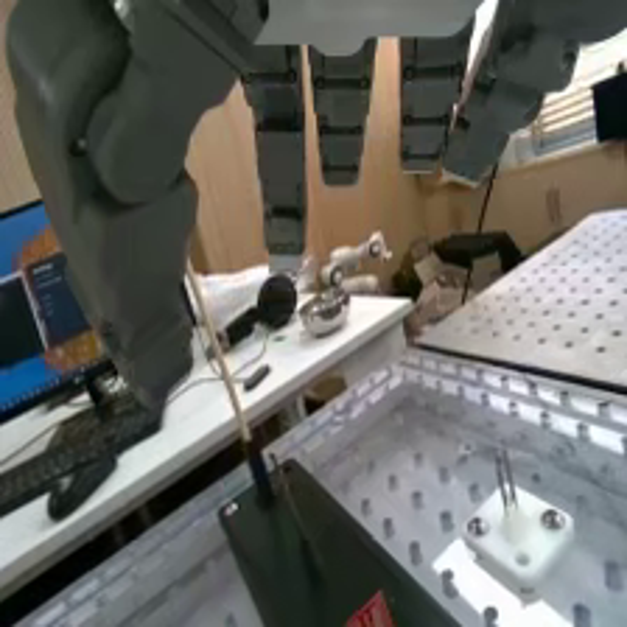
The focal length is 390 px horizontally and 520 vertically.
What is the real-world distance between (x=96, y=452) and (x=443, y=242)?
2402 millimetres

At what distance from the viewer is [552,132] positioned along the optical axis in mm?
2777

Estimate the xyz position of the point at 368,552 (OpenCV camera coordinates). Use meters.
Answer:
(0.028, 0.101, 0.213)

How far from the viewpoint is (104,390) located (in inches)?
37.93

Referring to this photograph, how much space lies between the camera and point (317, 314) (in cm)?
81.0

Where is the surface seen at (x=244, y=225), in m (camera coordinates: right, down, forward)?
(-0.476, -0.428, 2.513)

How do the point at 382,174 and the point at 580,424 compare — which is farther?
the point at 382,174

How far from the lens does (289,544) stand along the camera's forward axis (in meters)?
0.240

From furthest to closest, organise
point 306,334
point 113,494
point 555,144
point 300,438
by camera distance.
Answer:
point 555,144, point 306,334, point 113,494, point 300,438

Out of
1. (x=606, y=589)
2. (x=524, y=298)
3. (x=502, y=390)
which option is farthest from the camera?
(x=524, y=298)

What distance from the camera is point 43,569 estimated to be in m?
0.551

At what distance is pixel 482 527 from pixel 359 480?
100 millimetres

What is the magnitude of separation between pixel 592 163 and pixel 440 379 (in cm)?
286.0

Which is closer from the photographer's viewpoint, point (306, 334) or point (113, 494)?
point (113, 494)

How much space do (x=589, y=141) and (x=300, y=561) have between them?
10.351 feet

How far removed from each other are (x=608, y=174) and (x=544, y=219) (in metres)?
0.443

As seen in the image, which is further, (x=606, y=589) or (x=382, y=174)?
(x=382, y=174)

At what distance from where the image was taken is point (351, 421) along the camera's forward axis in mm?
359

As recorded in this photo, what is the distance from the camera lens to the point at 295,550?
0.767ft

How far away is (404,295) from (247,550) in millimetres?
3047

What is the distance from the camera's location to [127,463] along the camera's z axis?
638mm

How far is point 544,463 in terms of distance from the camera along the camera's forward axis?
0.234 m

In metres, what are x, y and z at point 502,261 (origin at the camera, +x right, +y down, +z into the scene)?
(1.086, -0.223, 2.246)
